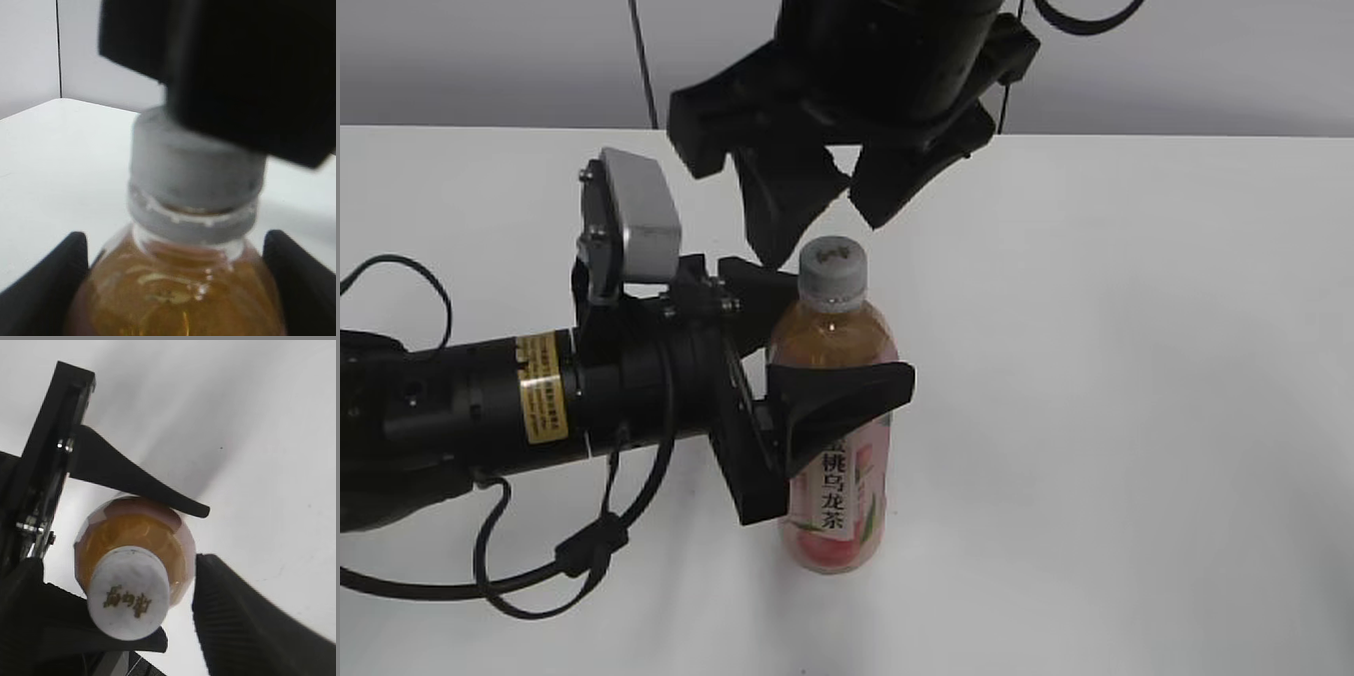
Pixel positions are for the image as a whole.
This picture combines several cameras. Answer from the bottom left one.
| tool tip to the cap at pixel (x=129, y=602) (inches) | 0.3 |
